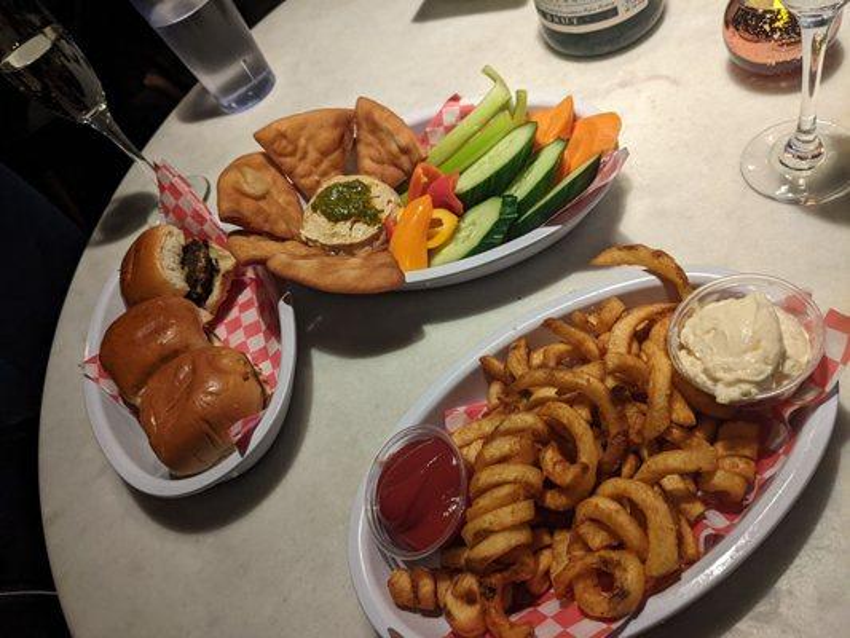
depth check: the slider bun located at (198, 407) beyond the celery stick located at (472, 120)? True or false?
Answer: False.
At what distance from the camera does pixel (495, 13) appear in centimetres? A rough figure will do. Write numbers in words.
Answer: Ninety-eight centimetres.
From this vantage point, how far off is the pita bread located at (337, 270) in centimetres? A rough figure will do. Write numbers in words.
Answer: Seventy-six centimetres.
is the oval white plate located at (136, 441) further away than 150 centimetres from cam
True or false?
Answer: False.
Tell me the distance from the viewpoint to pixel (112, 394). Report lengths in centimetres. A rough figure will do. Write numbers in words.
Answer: Eighty centimetres.
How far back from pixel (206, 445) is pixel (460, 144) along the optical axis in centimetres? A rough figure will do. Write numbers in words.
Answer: Eleven centimetres.
